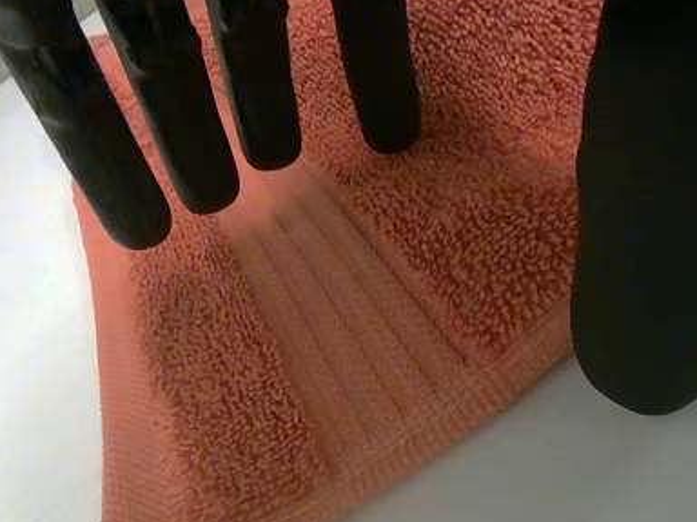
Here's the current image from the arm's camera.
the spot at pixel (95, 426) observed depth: 18 centimeters
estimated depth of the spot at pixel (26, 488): 18 centimeters
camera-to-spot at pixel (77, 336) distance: 22 centimeters
